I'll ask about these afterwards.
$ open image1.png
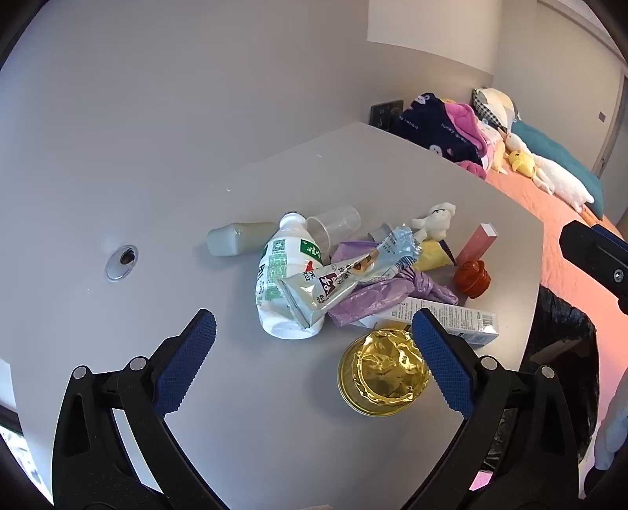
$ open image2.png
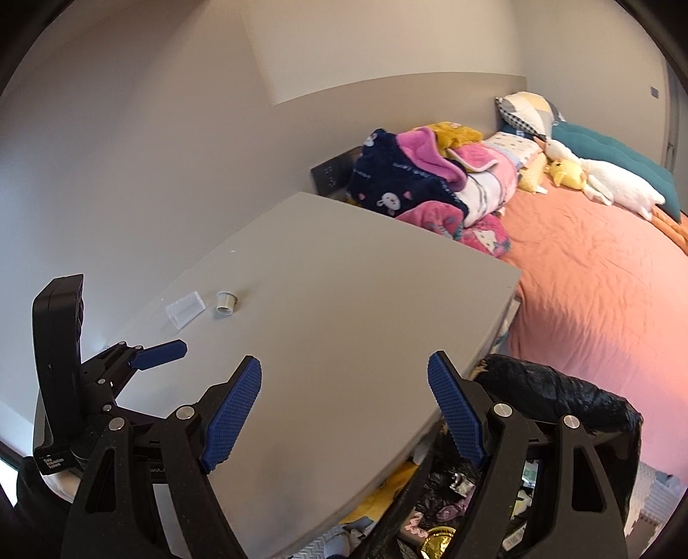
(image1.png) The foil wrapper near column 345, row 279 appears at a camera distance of 0.198 metres.
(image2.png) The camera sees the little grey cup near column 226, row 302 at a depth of 0.345 metres.
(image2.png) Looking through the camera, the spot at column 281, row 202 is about 0.557 metres away.
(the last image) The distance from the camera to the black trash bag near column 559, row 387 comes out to 0.259 metres.
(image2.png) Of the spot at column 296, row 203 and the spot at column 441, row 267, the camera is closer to the spot at column 441, row 267.
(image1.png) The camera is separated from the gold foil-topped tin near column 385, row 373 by 0.159 metres.
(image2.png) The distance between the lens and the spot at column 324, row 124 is 0.535 metres.
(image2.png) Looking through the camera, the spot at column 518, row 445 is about 0.056 metres away.
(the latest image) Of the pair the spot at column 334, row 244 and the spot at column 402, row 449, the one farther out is the spot at column 334, row 244.
